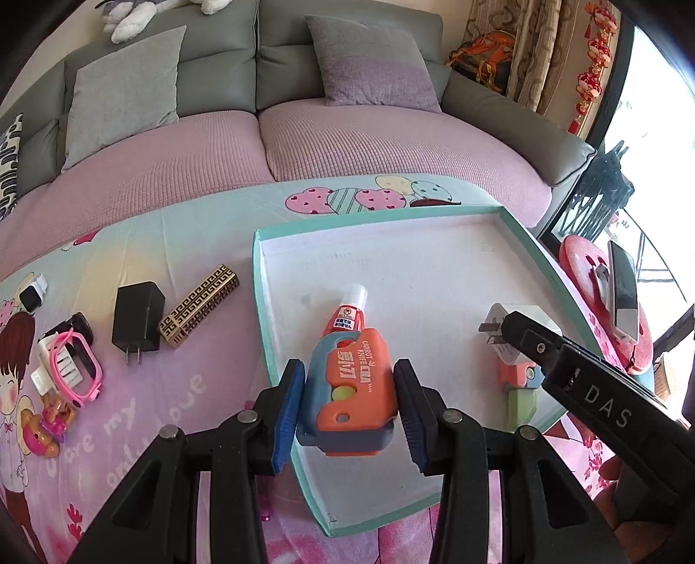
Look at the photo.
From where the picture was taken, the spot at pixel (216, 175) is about 34.8 centimeters away.
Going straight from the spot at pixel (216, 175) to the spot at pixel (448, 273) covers 36.0 centimeters.
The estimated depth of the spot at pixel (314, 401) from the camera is 10.0 centimeters.
